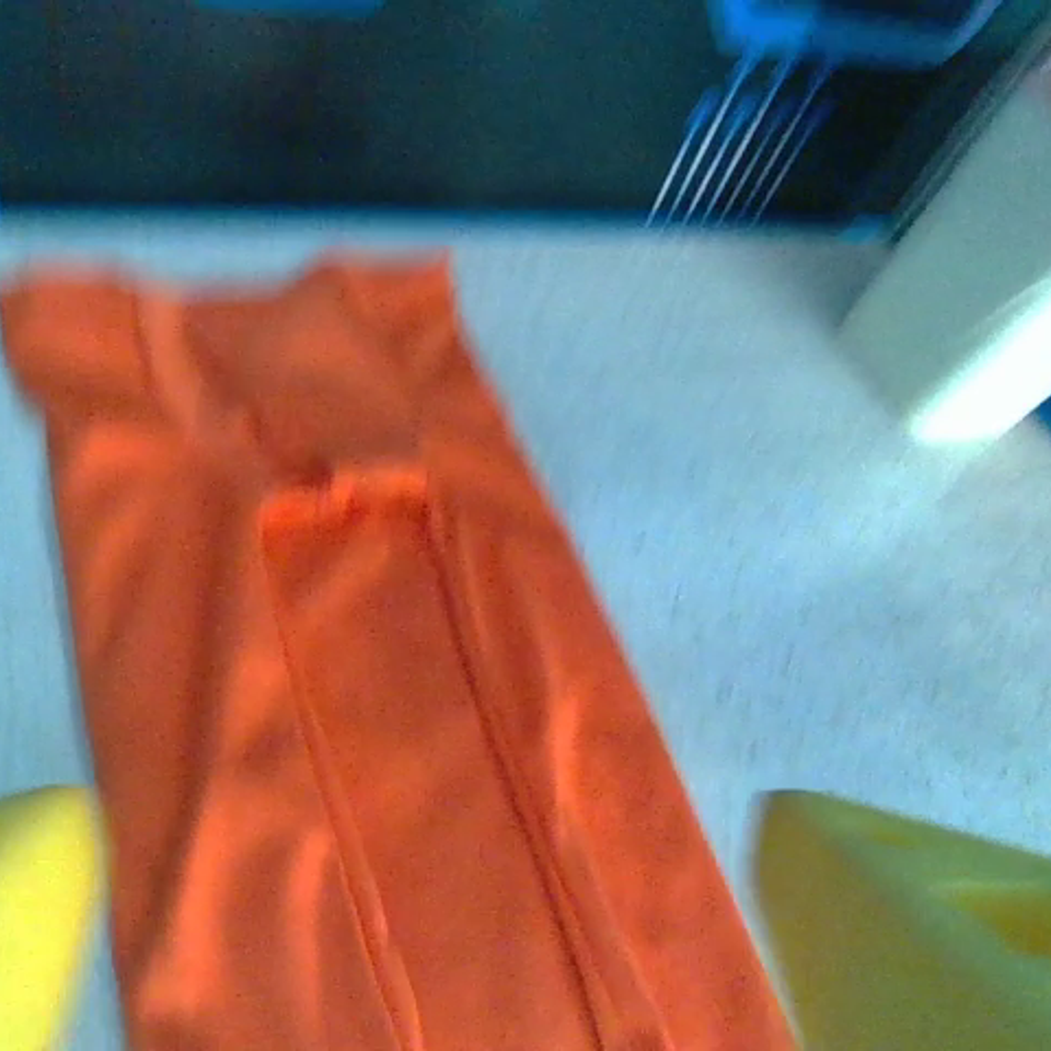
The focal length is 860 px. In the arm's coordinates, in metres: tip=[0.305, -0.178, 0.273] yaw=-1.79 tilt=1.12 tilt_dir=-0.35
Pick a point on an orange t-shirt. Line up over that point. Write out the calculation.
Orange t-shirt: pixel (368, 725)
Where the gripper would land: (236, 1043)
Offset right in the image ≈ 0.044 m
Offset up in the image ≈ 0.126 m
Image right, in the arm's axes = (cos(yaw), sin(yaw)) = (cos(-1.79), sin(-1.79)) = (-0.217, -0.976)
Image up, in the arm's axes = (-sin(yaw), cos(yaw)) = (0.976, -0.217)
Move = offset right × image right + offset up × image up = 0.044 × (-0.217, -0.976) + 0.126 × (0.976, -0.217) = (0.113, -0.070) m
Goal = tip + move = (0.305, -0.178) + (0.113, -0.070) = (0.418, -0.248) m
Length of the move = √(0.113² + (-0.070)²) = 0.133 m
Lined up before the move (within 0.02 m)? 0.133 ≥ 0.02, so no
